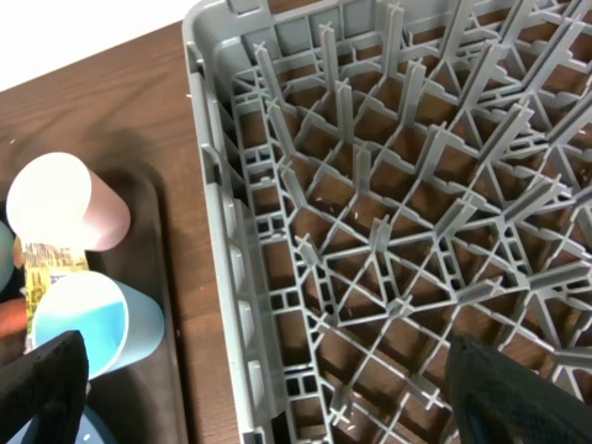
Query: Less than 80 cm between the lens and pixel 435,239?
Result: yes
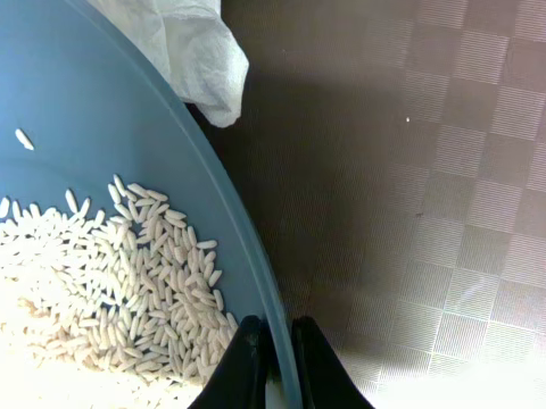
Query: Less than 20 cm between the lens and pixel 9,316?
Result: yes
